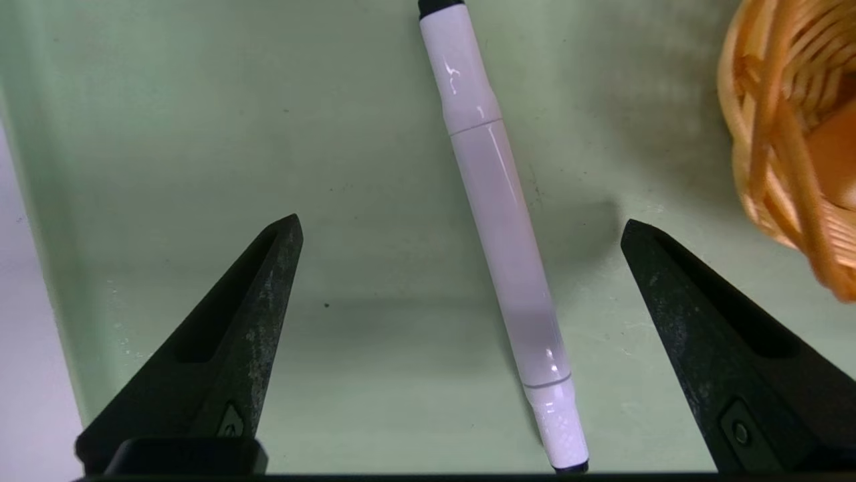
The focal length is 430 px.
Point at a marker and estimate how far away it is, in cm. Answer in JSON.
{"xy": [471, 108], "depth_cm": 11.7}
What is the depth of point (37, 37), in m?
0.133
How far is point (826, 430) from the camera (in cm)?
6.2
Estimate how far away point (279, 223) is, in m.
0.112
